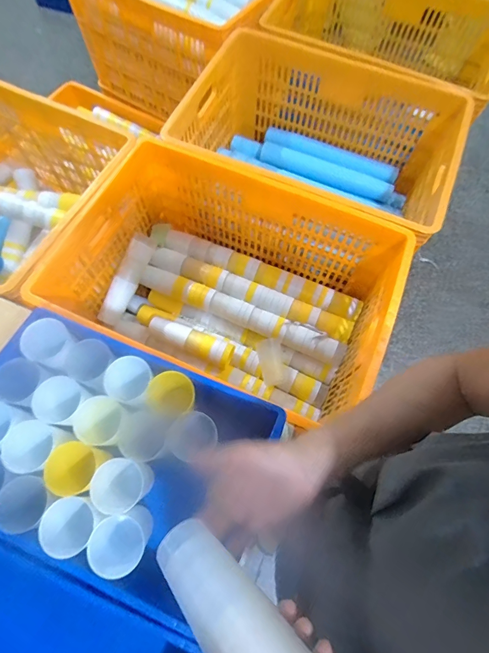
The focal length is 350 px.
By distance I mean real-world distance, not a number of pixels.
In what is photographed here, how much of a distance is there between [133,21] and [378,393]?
1.391 meters

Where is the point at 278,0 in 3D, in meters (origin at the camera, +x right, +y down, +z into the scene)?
(0.107, -1.035, 1.118)

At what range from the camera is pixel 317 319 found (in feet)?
2.922

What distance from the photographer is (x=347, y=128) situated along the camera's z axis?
108.6 cm

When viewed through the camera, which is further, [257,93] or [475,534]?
[257,93]

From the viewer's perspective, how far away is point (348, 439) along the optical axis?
1.212 ft

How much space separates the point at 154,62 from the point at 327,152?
694 mm

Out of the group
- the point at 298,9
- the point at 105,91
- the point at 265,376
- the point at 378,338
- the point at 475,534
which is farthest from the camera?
the point at 105,91

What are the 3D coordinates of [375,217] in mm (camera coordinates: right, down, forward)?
(277, -230, 743)

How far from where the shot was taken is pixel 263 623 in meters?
0.271

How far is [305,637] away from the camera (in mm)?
267

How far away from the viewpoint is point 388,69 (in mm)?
928

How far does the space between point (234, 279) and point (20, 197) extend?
628mm

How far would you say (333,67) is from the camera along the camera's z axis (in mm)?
996

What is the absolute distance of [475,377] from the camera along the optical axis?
0.364 meters

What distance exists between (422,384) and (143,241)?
729 millimetres

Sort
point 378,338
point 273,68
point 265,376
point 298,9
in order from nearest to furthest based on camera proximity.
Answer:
point 378,338 < point 265,376 < point 273,68 < point 298,9

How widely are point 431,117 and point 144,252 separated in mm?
878

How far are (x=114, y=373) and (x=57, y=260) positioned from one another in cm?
36.1

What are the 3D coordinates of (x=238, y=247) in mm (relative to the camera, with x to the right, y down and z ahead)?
(-17, -229, 1026)

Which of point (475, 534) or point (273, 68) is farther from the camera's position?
point (273, 68)

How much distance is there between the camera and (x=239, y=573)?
305 mm

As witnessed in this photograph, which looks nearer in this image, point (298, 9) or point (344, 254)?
point (344, 254)
